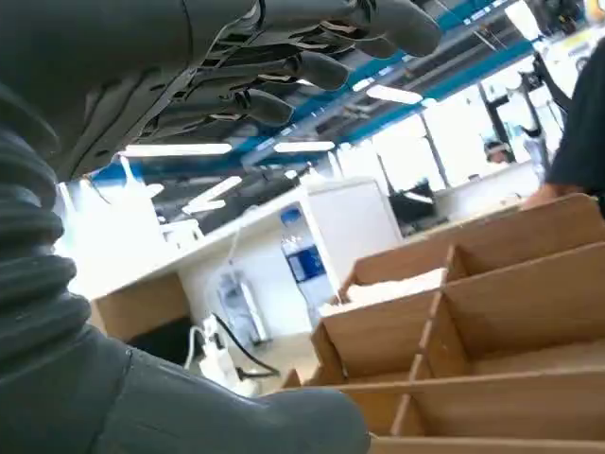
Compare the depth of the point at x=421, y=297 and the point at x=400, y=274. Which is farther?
The point at x=400, y=274
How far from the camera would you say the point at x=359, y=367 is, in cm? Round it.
32 cm
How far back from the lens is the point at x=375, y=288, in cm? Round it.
36 cm
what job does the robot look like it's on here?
Probably sorting items into compartments
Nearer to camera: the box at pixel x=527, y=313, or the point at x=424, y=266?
The box at pixel x=527, y=313
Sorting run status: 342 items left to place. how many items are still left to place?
342 items
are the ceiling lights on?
Yes, they're on
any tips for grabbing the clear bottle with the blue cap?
Grip it gently around the middle and keep it upright so the thin plastic doesn't get crushed.
